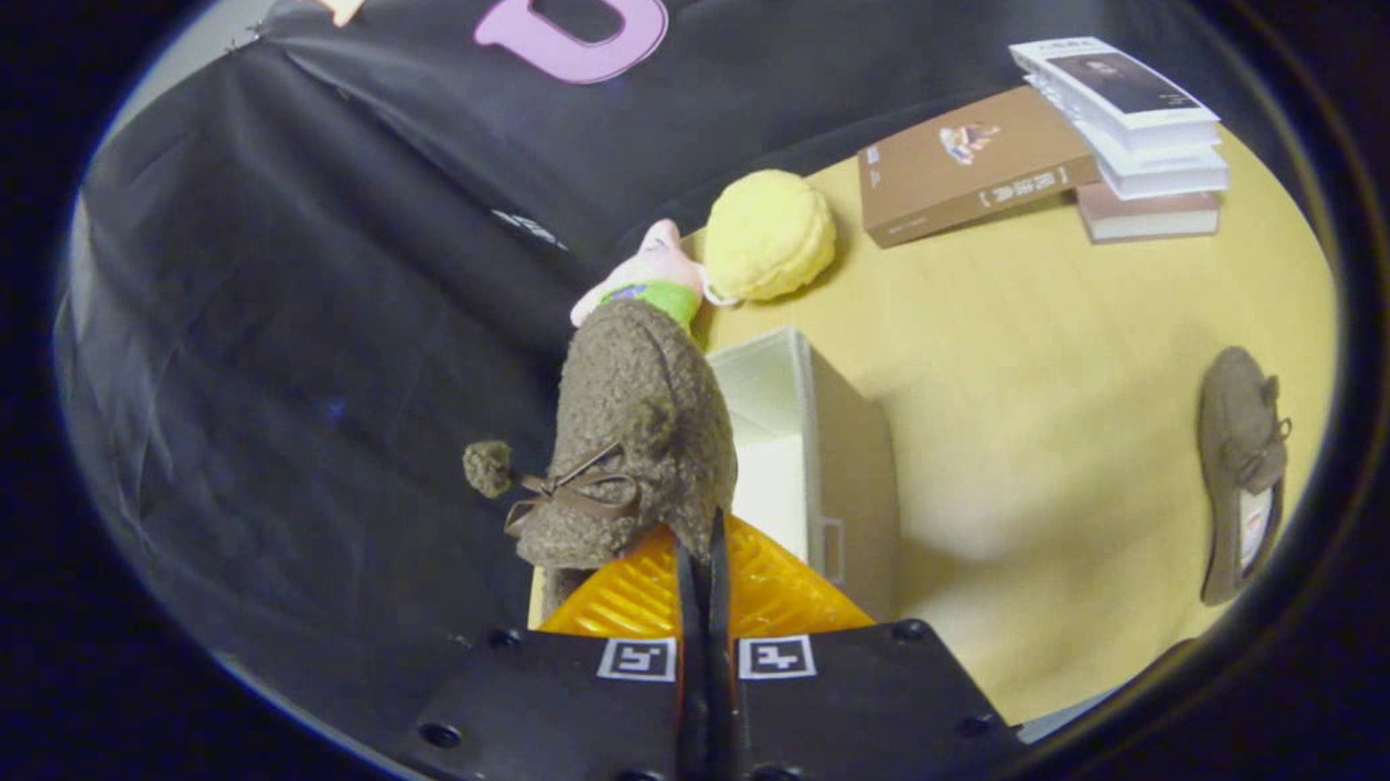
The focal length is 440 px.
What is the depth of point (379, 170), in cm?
60.5
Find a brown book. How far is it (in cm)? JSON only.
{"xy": [991, 155], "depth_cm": 33.9}
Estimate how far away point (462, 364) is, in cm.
67.2
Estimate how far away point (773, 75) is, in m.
0.594
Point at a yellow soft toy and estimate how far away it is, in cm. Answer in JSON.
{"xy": [771, 222], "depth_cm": 44.4}
